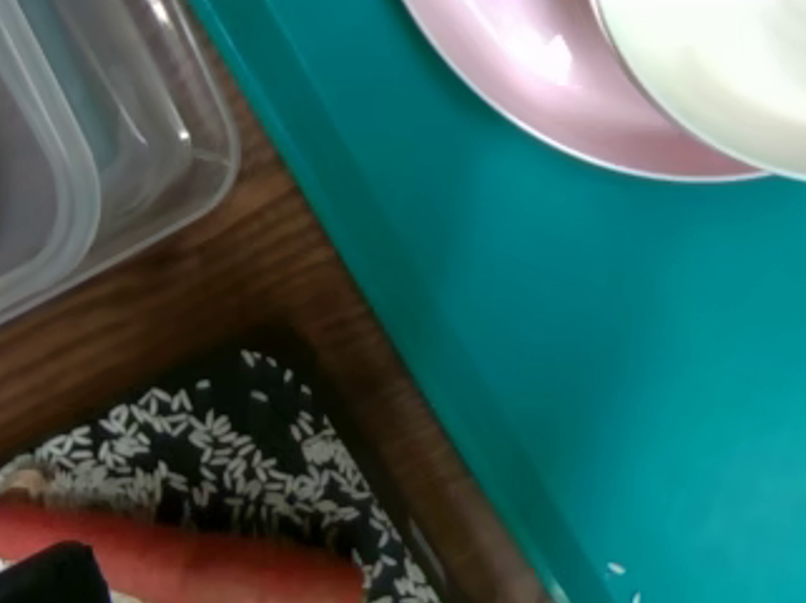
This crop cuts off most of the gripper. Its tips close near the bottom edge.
1. The carrot at (x=279, y=589) sits on which side of the fingers, left or right?
Left
2. How far forward is the carrot at (x=279, y=589), measured from the fingertips along where the gripper points?
11.1 cm
3. In the camera on the hand, the carrot at (x=279, y=589) is how much up or down from the gripper center line?
11.5 cm down
